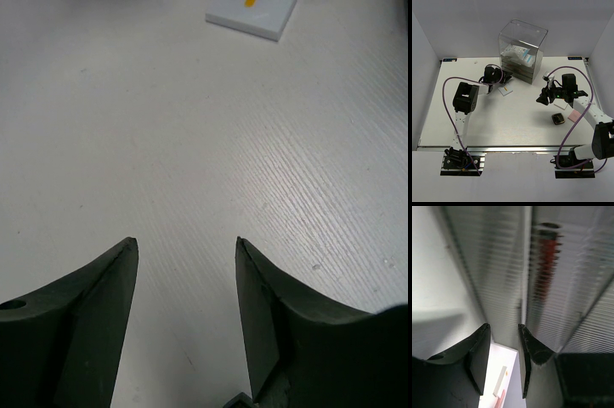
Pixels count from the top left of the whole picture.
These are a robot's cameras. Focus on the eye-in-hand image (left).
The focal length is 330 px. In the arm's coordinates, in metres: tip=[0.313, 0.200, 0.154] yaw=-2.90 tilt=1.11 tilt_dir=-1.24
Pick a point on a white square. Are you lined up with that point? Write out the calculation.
White square: pixel (254, 17)
Spot straight below the gripper: (221, 263)
Offset right in the picture: about 0.034 m
Offset up in the picture: about 0.224 m
Picture right, in the arm's axes = (cos(yaw), sin(yaw)) = (cos(-2.90), sin(-2.90)) = (-0.971, -0.239)
Picture up, in the arm's axes = (-sin(yaw), cos(yaw)) = (0.239, -0.971)
Move = offset right * picture right + offset up * picture up = 0.034 * (-0.971, -0.239) + 0.224 * (0.239, -0.971) = (0.021, -0.226) m
Goal = tip + move = (0.313, 0.200) + (0.021, -0.226) = (0.334, -0.026) m
Distance to move = sqrt(0.021^2 + (-0.226)^2) = 0.227 m
Lined up (within 0.02 m)? 0.227 >= 0.02, so no
